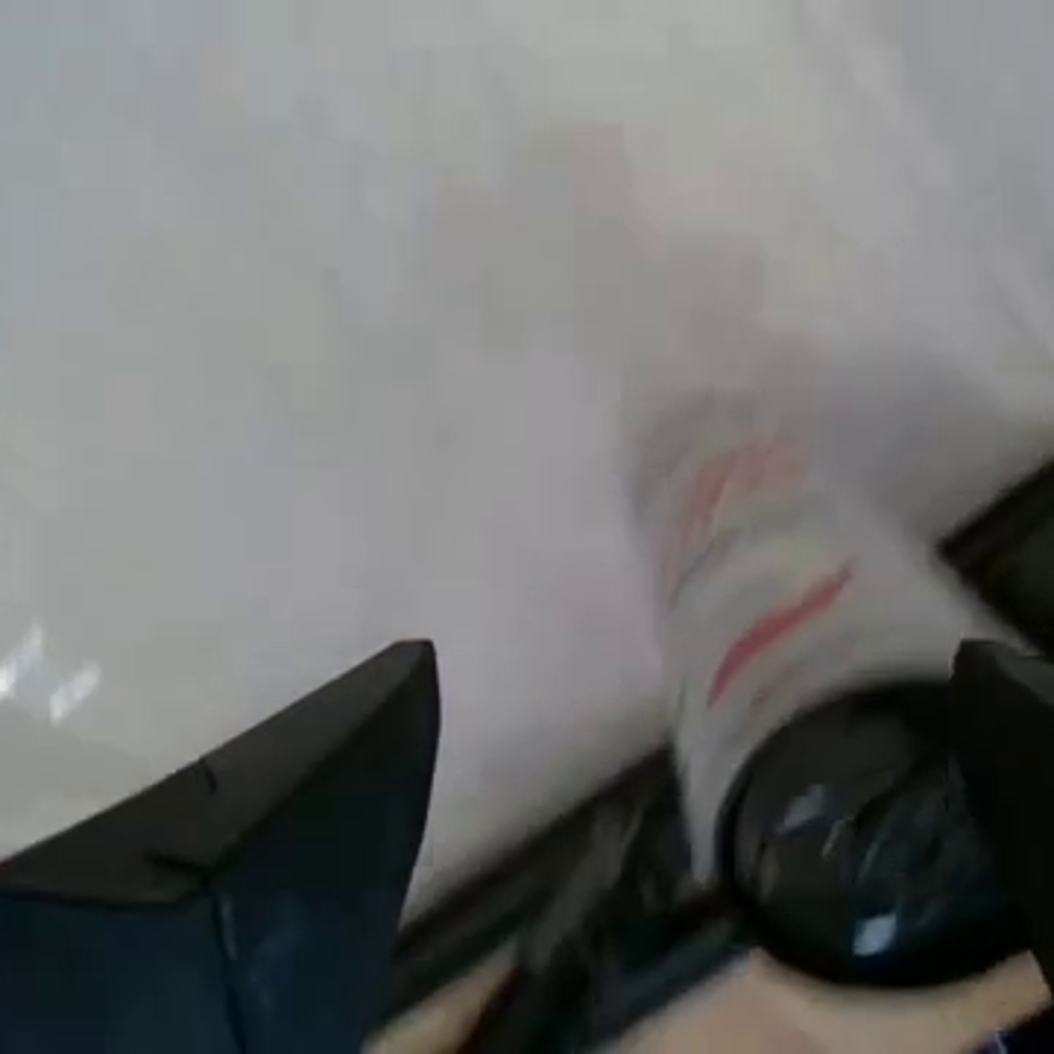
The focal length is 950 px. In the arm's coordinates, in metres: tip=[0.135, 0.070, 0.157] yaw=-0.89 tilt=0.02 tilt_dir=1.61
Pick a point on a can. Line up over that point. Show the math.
Can: pixel (818, 619)
Going straight down, the gripper lands at: (666, 387)
Gap right in the image: about 0.018 m
Gap up in the image: about -0.005 m
Image right, in the arm's axes = (cos(yaw), sin(yaw)) = (cos(-0.89), sin(-0.89)) = (0.629, -0.777)
Image up, in the arm's axes = (-sin(yaw), cos(yaw)) = (0.777, 0.629)
Move = gap right * image right + gap up * image up = 0.018 * (0.629, -0.777) + (-0.005) * (0.777, 0.629) = (0.007, -0.017) m
Goal = tip + move = (0.135, 0.070) + (0.007, -0.017) = (0.142, 0.053) m
Length of the move = sqrt(0.007^2 + (-0.017)^2) = 0.018 m
Lined up before the move (within 0.02 m)? 0.018 < 0.02, so yes
